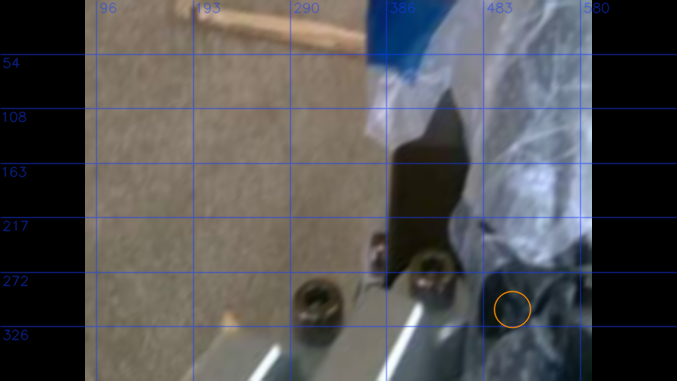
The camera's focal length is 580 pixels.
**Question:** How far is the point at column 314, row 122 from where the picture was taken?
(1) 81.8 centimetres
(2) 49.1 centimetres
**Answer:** (2) 49.1 centimetres

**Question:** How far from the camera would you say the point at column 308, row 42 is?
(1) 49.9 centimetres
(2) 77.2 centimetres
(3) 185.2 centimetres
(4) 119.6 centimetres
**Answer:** (1) 49.9 centimetres

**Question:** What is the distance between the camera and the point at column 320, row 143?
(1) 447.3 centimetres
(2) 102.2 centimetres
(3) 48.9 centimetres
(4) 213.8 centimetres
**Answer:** (3) 48.9 centimetres

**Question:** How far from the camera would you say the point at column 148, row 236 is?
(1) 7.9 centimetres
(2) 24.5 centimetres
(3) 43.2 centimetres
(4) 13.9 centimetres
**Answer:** (3) 43.2 centimetres

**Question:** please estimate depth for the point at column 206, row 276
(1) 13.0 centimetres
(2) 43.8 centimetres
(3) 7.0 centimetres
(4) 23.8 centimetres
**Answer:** (2) 43.8 centimetres

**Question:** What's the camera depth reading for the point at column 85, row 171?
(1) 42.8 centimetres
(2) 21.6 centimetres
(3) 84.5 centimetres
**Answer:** (1) 42.8 centimetres

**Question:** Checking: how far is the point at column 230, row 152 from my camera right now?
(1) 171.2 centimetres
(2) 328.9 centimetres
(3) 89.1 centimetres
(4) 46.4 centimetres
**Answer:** (4) 46.4 centimetres

